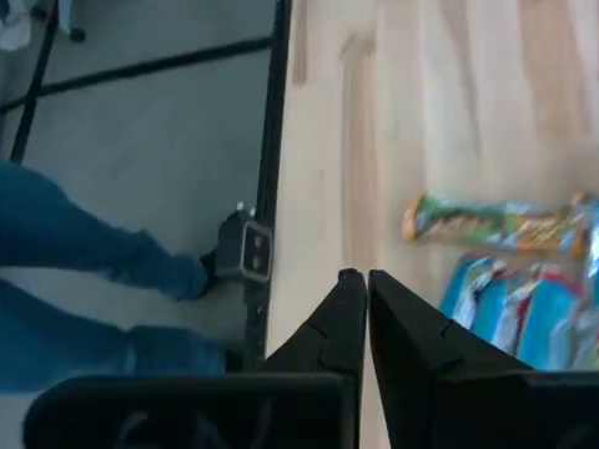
I want the one farther from the camera, point (221, 61) or point (217, 407).
(1) point (221, 61)
(2) point (217, 407)
Answer:
(1)
Now find how far point (23, 75) is from point (539, 366).
(1) 2.53 meters
(2) 1.55 meters
Answer:
(1)
Farther one, point (23, 75) or point (296, 205)?
(1) point (296, 205)
(2) point (23, 75)
Answer:
(2)
Say the depth of point (383, 39).
(1) 1.11 meters
(2) 0.40 meters
(3) 0.24 meters
(4) 0.67 meters
Answer:
(2)
How far is point (539, 366) from where the picture was taken?
(1) 0.06 meters
(2) 0.12 meters
(3) 0.25 meters
Answer:
(3)
Estimate the true distance between point (96, 337) and point (296, 205).
(1) 0.67 meters
(2) 2.63 meters
(3) 5.20 meters
(4) 1.33 meters
Answer:
(1)
